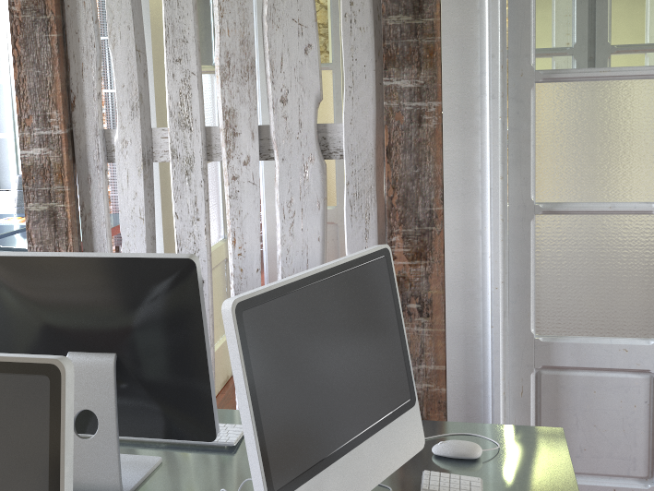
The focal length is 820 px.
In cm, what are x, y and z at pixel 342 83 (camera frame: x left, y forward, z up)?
(-10, 494, 99)

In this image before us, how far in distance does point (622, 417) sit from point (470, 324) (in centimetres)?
56

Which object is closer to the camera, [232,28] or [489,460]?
[489,460]

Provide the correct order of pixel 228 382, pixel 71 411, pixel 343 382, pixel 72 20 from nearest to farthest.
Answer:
pixel 71 411
pixel 343 382
pixel 72 20
pixel 228 382

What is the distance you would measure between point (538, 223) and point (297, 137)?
815 mm

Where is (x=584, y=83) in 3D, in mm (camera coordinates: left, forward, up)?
(-784, 2500, 494)

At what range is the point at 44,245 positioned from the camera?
2.86 m

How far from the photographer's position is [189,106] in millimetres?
2708

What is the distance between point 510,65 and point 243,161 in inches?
36.0

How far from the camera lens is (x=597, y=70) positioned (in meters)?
2.48

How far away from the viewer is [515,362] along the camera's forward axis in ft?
8.88

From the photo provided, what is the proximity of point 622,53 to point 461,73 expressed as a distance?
478 millimetres

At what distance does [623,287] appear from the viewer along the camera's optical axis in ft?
8.57

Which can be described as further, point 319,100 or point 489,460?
point 319,100

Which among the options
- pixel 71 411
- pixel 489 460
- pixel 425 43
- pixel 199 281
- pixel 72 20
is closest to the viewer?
pixel 71 411

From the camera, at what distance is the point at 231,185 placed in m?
2.74

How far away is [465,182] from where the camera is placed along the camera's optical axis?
256cm

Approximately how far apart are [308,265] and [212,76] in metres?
1.61

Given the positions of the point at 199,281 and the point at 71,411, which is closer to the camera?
the point at 71,411

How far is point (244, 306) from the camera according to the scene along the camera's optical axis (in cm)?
129

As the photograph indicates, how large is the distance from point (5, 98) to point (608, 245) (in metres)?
5.10

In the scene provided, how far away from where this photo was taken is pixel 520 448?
6.06 feet

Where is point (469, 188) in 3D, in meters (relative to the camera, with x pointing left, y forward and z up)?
(-0.44, 2.57, 0.18)
